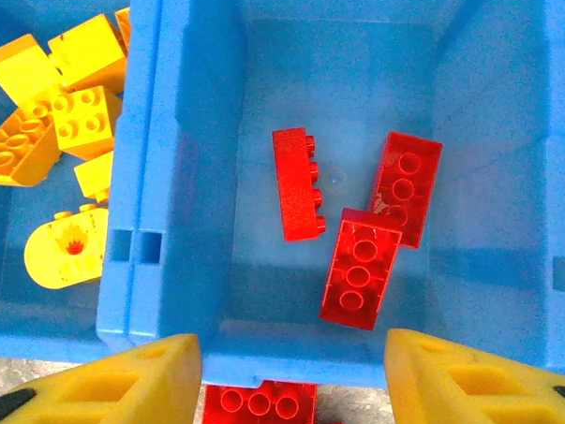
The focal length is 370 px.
Camera-to-blue bin at (176, 154) range (mm)?
134

Camera-to-spot at pixel (536, 172) range (mm)?
129

Camera-to-spot at pixel (55, 178) range (mm)?
247

Camera-to-spot at pixel (78, 269) range (mm)?
209

Camera-to-spot at pixel (437, 351) range (mm)?
78

